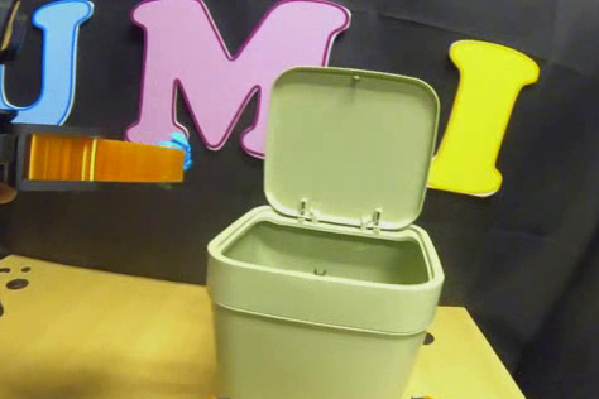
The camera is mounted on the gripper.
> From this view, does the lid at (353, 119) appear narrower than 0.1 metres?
nope
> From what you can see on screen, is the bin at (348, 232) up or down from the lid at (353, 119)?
down
